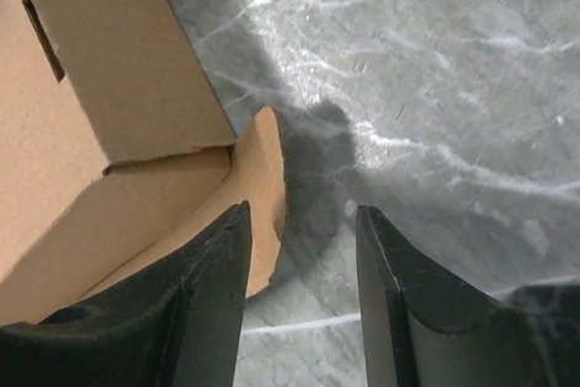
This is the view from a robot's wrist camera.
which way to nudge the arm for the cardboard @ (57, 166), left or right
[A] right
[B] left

B

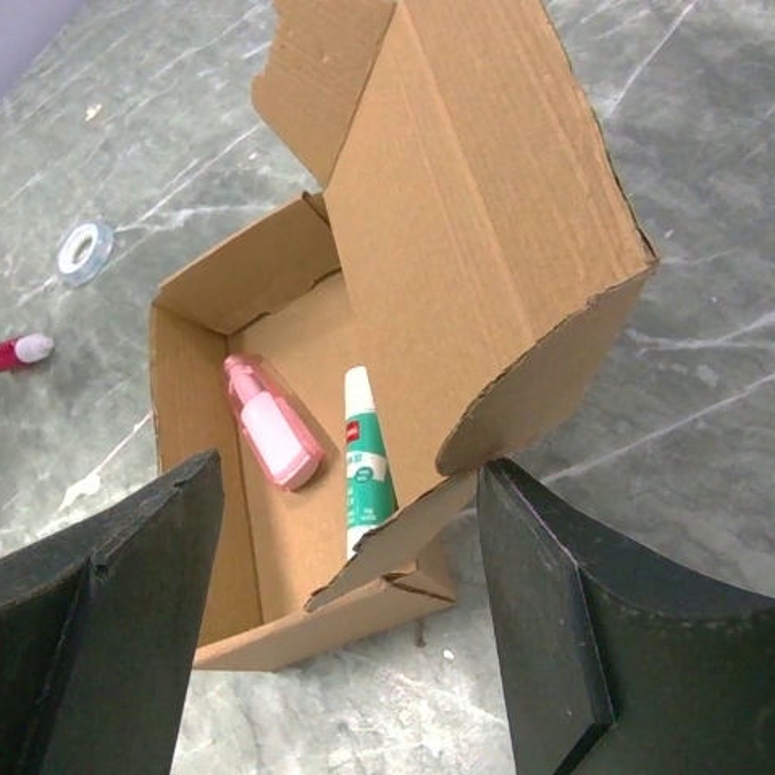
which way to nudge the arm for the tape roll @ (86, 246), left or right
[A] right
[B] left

B

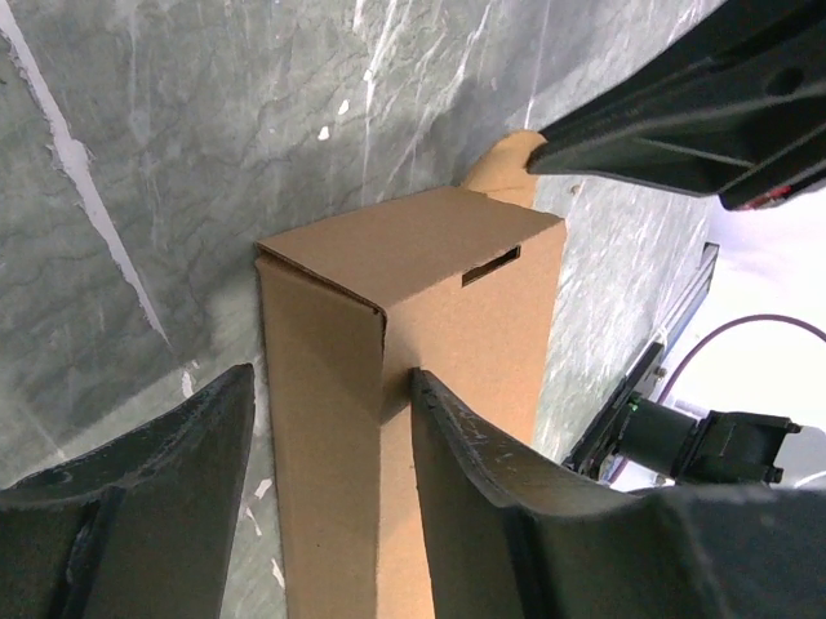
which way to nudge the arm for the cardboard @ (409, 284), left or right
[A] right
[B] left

A

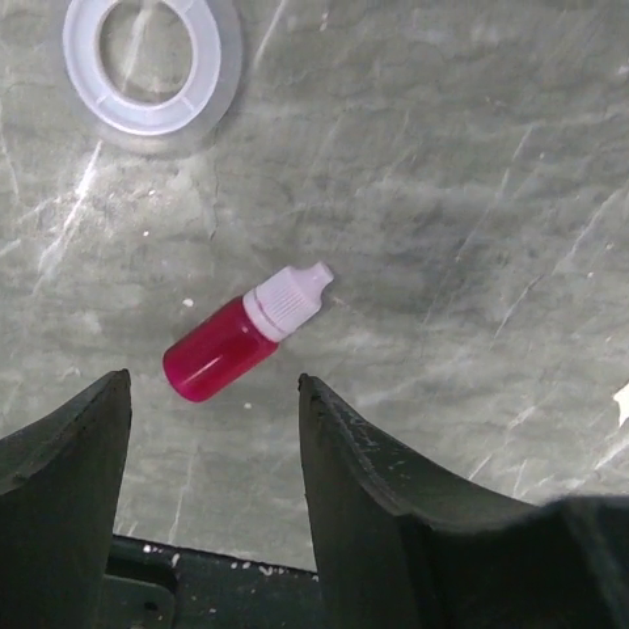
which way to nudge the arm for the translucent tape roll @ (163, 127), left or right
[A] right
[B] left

B

